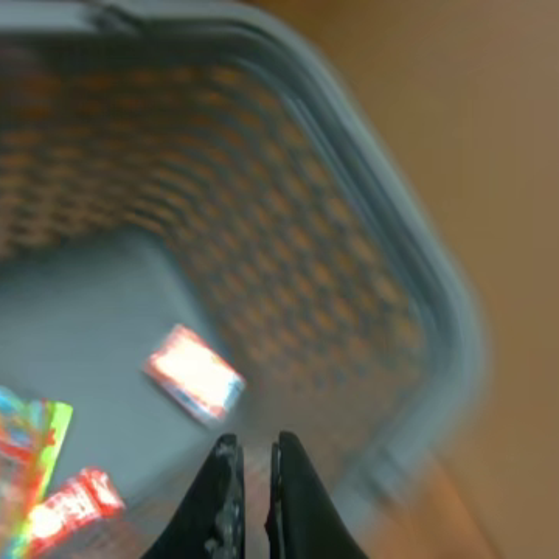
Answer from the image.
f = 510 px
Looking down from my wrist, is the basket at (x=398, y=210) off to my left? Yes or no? no
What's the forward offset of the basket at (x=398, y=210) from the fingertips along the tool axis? 25.2 cm ahead.
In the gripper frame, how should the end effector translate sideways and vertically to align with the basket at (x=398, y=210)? Move the gripper 9.1 cm to the right and 3.4 cm down.
